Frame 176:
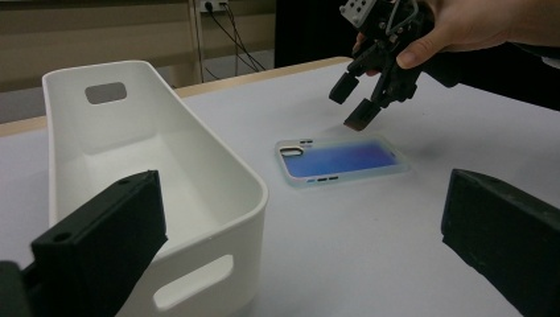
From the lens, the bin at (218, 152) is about 20 cm away.
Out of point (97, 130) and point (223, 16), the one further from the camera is point (223, 16).
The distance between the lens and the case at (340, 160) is 35 cm.
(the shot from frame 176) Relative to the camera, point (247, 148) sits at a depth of 36 cm.
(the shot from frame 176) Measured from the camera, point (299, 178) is 31 cm away.
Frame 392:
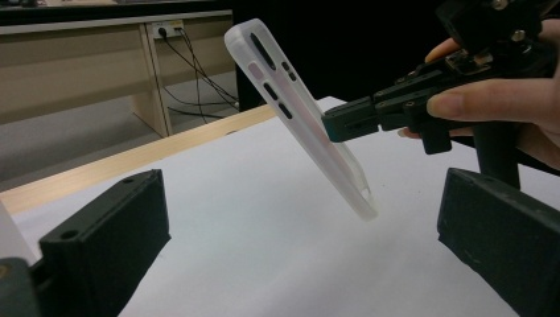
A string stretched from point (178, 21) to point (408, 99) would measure 170 cm.
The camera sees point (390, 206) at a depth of 36 cm.
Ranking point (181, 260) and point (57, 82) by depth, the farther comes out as point (57, 82).
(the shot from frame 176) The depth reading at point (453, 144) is 39 cm.
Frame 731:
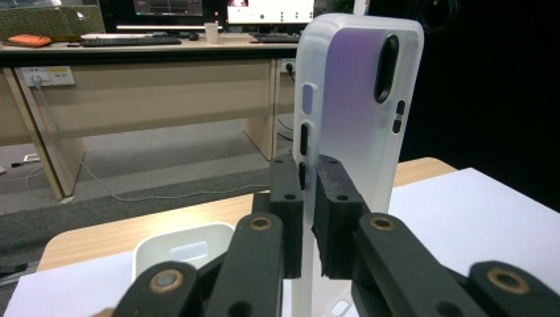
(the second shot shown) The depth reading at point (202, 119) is 200 cm.
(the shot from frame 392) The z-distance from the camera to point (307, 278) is 28 cm.
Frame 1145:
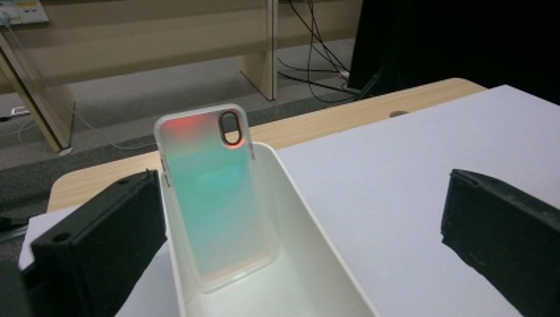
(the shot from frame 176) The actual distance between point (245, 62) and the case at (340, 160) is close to 178 cm.
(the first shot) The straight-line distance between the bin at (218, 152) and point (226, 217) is 6 cm.
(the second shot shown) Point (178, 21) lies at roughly 159 cm from the camera.
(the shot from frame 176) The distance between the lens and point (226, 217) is 23 cm.
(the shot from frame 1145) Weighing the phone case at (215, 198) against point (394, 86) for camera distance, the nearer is the phone case at (215, 198).
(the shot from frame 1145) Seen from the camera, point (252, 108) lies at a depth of 181 cm.
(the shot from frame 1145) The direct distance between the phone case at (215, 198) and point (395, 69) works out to 143 cm.
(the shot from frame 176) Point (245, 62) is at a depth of 197 cm.
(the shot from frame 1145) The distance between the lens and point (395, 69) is 144 cm.
